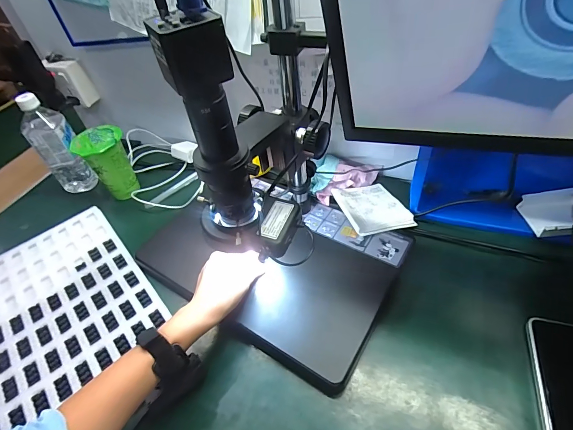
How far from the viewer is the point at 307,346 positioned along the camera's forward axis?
418 millimetres

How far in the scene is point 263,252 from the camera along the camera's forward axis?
0.371m

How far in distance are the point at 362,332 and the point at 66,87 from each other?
72.9cm

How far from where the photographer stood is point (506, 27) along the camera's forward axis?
258 mm

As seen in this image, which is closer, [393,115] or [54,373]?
[393,115]

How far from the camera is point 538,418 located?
1.150ft

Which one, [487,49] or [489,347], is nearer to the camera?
[487,49]

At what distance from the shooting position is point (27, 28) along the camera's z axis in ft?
2.174

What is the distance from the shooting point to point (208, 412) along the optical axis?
39.0 centimetres

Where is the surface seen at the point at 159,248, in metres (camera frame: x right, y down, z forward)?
(-0.211, 0.056, 0.556)

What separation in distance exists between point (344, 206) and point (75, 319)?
43.5 centimetres

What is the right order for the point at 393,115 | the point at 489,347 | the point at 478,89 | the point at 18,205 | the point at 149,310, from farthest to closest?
the point at 18,205 > the point at 149,310 > the point at 489,347 > the point at 393,115 > the point at 478,89

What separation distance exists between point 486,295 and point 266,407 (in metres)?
0.326

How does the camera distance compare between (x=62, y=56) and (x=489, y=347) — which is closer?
(x=489, y=347)

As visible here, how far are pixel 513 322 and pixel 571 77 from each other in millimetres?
304

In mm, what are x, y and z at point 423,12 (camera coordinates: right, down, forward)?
(114, -168, 278)

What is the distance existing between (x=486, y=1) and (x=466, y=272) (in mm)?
353

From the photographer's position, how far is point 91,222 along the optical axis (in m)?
0.615

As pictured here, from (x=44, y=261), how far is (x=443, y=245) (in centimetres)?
64.5

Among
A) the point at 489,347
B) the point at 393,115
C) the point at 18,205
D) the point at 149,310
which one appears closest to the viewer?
the point at 393,115

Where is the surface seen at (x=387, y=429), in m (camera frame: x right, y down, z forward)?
(0.109, 0.232, 0.362)

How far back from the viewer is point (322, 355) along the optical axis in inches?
16.06

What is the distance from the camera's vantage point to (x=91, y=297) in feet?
1.636
